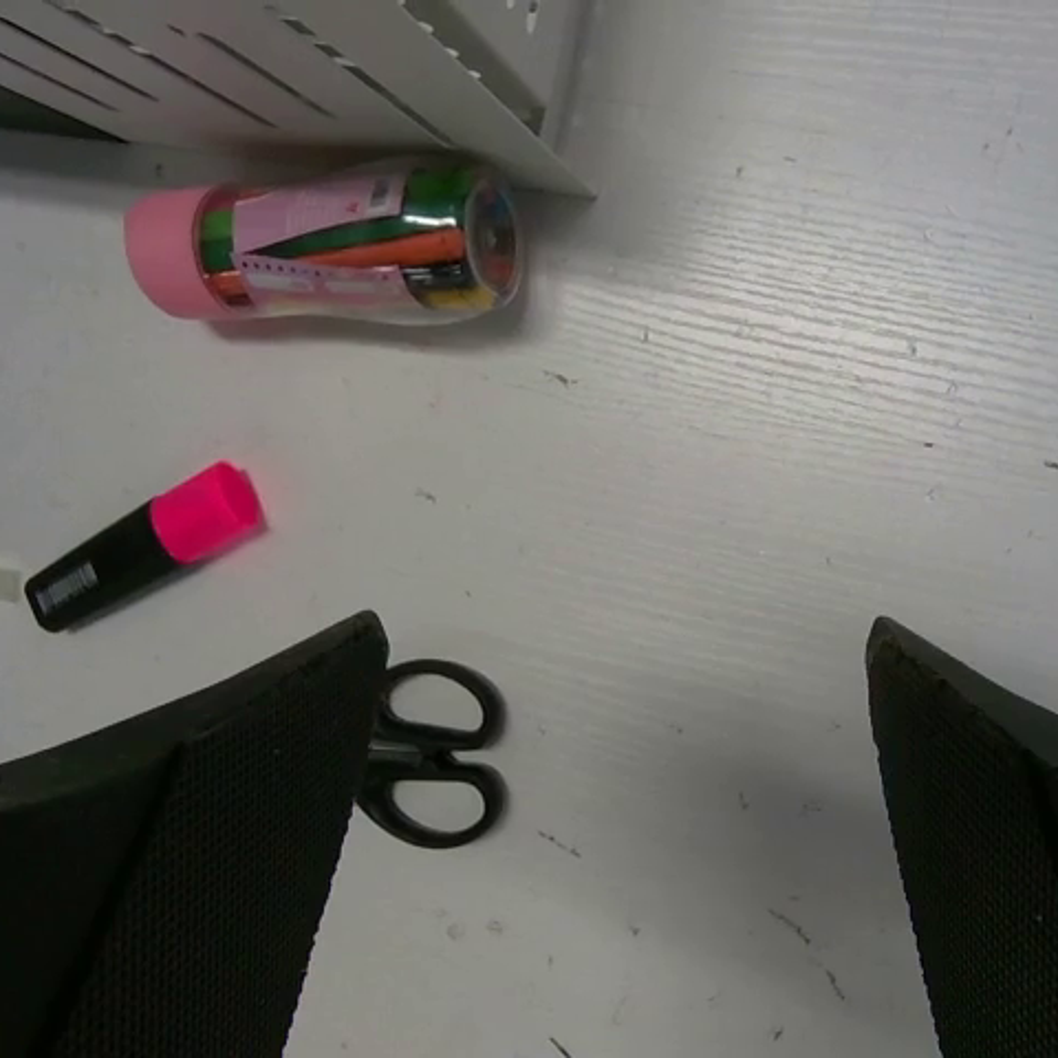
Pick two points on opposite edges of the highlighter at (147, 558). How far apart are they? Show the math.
Real size ≈ 2.8 cm
Edge pixels: (123, 515), (161, 583)
Size in the image = sqrt((161 - 123)^2 + (583 - 515)^2) = 78 px
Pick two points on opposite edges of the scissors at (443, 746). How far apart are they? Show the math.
Real size ≈ 6.5 cm
Edge pixels: (421, 845), (462, 666)
Size in the image = sqrt((462 - 421)^2 + (845 - 666)^2) = 184 px
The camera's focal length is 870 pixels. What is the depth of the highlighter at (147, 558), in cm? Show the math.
Depth = focal length * real size / size in the image = 870 * 2.8 / 78 = 31.2 cm
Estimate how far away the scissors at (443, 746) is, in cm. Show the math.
Depth = focal length * real size / size in the image = 870 * 6.5 / 184 = 30.7 cm
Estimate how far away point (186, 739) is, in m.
0.09
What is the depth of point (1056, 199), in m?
0.24
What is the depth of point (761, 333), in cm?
26.5
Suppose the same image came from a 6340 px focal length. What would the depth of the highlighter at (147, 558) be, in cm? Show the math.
Depth = focal length * real size / size in the image = 6340 * 2.8 / 78 = 227.6 cm
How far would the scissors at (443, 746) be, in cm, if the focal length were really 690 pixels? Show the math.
Depth = focal length * real size / size in the image = 690 * 6.5 / 184 = 24.4 cm
